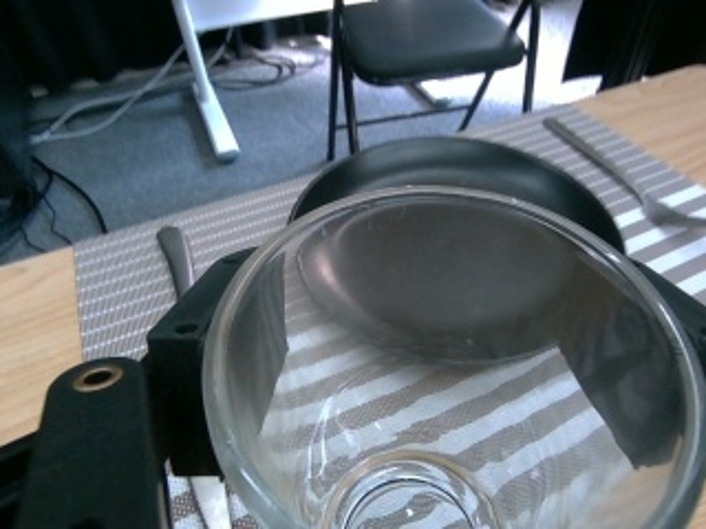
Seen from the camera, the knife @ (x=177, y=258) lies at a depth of 32.6 cm.
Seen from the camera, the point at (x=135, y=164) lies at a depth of 149.9 cm.
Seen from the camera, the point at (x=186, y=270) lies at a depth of 32.0 cm.
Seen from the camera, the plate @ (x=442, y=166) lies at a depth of 36.1 cm.
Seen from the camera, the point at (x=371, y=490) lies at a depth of 14.1 cm.
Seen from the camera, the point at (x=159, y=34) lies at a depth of 180.8 cm.
